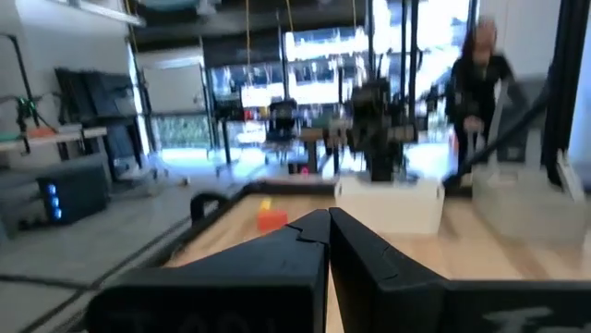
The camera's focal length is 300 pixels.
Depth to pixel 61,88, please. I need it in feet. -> 12.2 feet
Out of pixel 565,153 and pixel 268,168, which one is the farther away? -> pixel 268,168
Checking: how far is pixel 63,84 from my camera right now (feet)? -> 12.0 feet
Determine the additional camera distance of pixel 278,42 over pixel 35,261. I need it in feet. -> 7.2 feet
